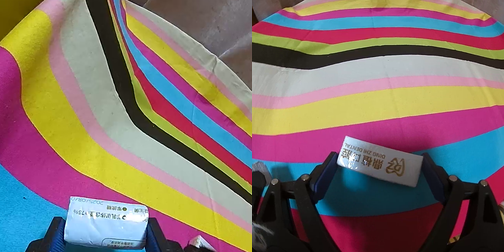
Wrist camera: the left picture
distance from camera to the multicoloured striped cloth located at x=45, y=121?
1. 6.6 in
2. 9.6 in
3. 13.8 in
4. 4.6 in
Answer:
1
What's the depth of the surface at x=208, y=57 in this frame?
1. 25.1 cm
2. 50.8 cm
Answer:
2
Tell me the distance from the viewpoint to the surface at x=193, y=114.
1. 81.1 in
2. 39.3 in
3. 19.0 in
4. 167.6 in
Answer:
3
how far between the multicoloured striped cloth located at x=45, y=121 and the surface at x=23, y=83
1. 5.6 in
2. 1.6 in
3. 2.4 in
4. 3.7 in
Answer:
2
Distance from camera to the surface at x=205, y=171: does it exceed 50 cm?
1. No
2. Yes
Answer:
1
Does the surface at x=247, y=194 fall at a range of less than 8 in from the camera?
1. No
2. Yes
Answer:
1
